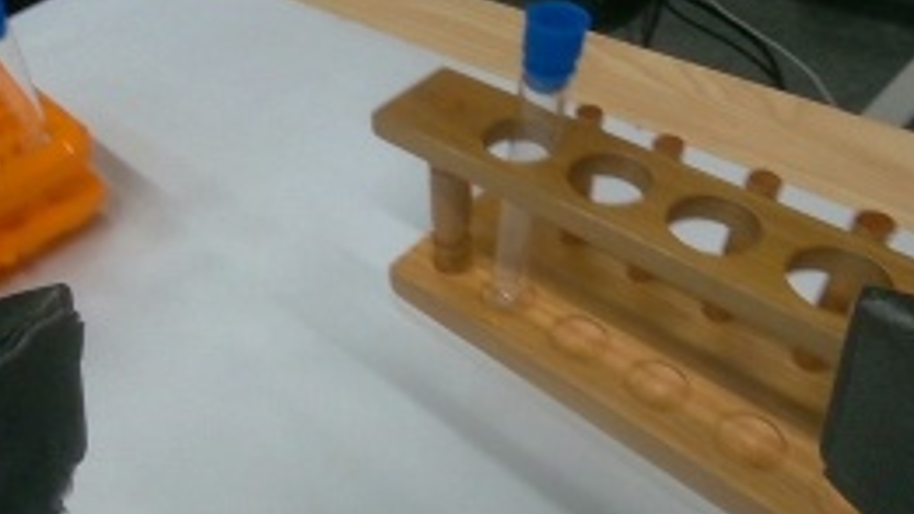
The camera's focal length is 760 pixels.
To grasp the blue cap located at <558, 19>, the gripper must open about 0.5 inches.
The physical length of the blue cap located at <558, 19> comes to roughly 0.9 inches.
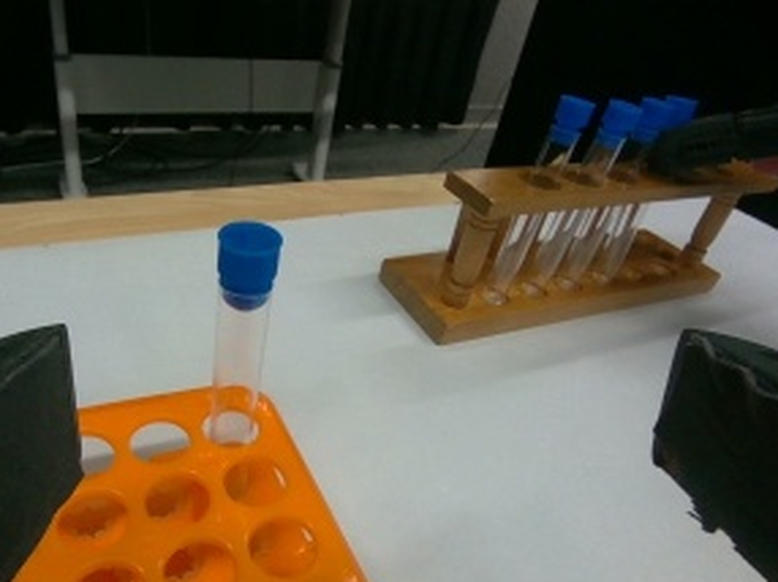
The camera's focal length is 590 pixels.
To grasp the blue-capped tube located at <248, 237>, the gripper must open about 0.5 inches.
